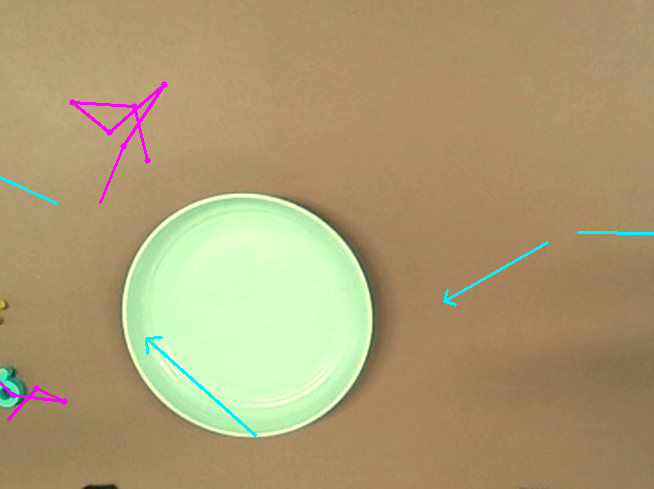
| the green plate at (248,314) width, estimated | 20 cm |
